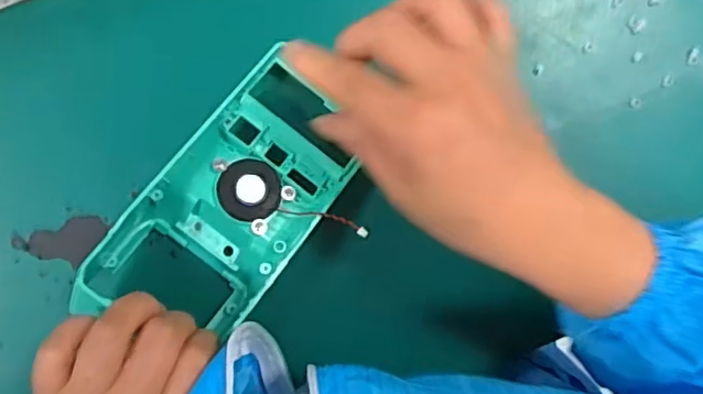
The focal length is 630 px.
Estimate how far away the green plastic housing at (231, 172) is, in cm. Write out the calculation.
Opposite edges: (284, 44), (69, 302)
True size ≈ 18.3 cm
Size in the image = sqrt((284 - 69)^2 + (302 - 44)^2) = 336 px
Depth = focal length * true size / size in the image = 630 * 18.3 / 336 = 34.3 cm
